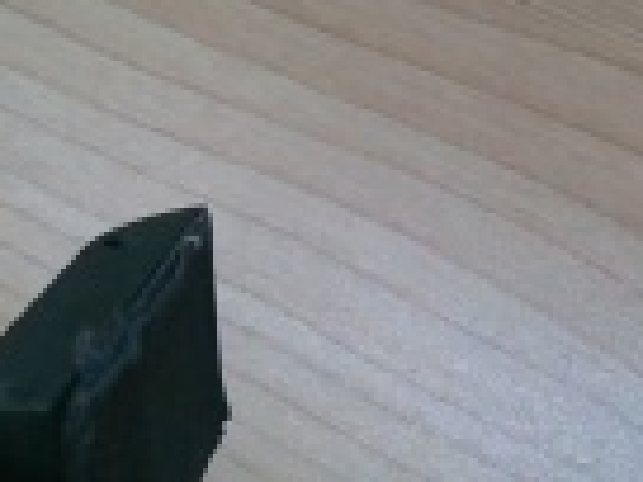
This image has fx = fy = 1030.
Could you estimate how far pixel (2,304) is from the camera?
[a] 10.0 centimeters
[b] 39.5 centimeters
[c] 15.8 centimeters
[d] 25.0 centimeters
[c]
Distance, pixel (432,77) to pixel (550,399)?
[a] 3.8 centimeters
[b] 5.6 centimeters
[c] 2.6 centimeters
[b]
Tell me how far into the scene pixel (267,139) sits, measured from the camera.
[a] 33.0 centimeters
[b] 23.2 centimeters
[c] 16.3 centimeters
[c]
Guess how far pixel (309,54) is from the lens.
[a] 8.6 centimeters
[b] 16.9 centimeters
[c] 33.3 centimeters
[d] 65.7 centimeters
[b]
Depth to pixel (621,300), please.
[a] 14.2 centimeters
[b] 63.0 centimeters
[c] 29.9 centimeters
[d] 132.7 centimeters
[a]
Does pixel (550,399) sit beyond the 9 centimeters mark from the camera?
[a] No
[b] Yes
[b]
